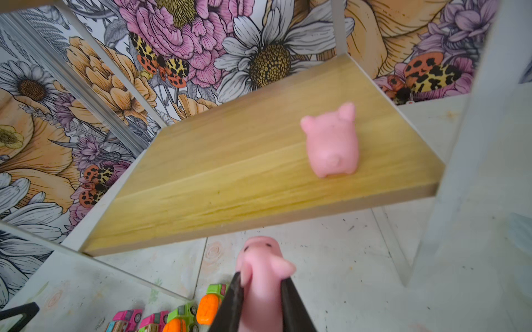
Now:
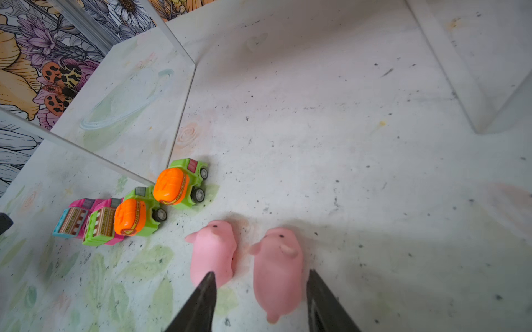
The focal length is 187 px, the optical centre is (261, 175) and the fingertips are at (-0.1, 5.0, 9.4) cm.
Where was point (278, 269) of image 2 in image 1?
out of view
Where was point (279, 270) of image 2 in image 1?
out of view
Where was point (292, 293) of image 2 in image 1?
out of view
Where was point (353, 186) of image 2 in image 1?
[336, 317]
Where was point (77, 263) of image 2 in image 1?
out of view
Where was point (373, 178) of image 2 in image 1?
[348, 311]
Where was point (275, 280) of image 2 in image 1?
out of view
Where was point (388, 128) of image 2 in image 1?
[354, 272]
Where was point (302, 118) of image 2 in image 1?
[299, 253]
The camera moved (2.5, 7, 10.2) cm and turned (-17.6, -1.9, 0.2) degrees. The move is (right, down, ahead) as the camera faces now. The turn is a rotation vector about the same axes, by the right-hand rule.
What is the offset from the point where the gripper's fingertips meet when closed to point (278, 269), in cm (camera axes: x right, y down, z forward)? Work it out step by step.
Same point in image 1: out of view, so can't triangulate
Estimated depth ≈ 10.6 cm
Right of the camera ≈ 1.0 cm
Down from the camera ≈ 5.0 cm
From the fingertips = (right, down, depth) - fingertips = (1.0, 5.0, 10.6) - (-0.1, 5.0, 9.4) = (1.1, 0.0, 1.2) cm
Between the fingers? maybe
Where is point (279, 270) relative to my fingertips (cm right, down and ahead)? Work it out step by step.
Same point in image 1: out of view, so can't triangulate
Estimated depth ≈ 10.6 cm
Right of the camera ≈ 1.0 cm
Down from the camera ≈ 5.0 cm
From the fingertips = (right, down, depth) - fingertips = (1.0, 5.0, 10.6) - (-0.1, 5.0, 9.4) = (1.1, 0.0, 1.2) cm
Between the fingers? maybe
